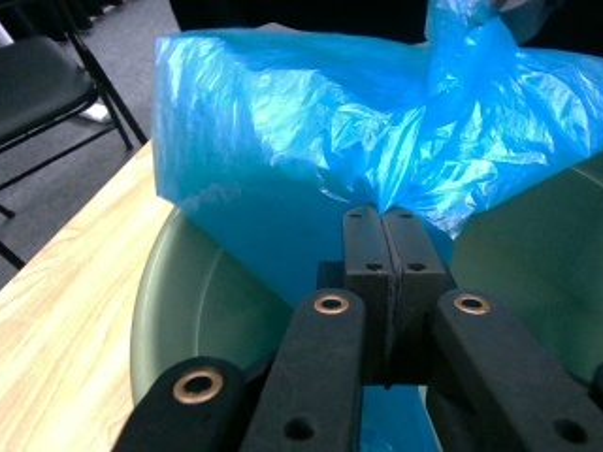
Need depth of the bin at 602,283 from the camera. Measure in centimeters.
18.9
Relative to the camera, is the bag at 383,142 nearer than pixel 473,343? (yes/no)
no
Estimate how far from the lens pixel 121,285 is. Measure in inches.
15.5
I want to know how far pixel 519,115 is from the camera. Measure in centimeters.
12.3
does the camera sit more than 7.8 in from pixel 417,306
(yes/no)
no
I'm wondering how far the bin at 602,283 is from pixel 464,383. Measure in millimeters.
179
